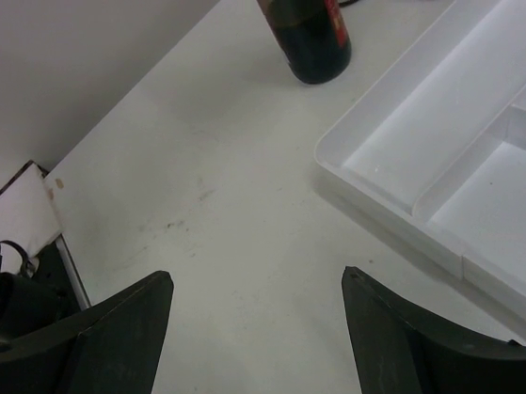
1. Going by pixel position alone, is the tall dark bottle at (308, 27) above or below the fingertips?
above
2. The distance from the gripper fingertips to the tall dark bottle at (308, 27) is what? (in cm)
27.0
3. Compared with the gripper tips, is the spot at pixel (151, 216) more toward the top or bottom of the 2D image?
top
